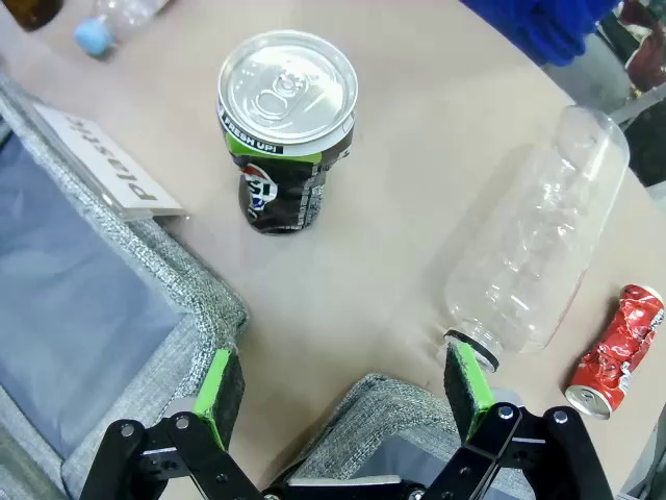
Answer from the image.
> In a selfie-style mirrored version of this photo, is the red can at (616, 352) on the right side?
[a] yes
[b] no
[b] no
> Suppose someone stood far beyond both objects, looking straight back toward the camera. Which would be nearer to them, the black can at (283, 129) or the red can at (616, 352)?
[a] the black can
[b] the red can
[b] the red can
> If the red can at (616, 352) were nudged slightly to the left in the image, would the gap between it and the black can at (283, 129) in the photo shrink?
[a] no
[b] yes
[b] yes
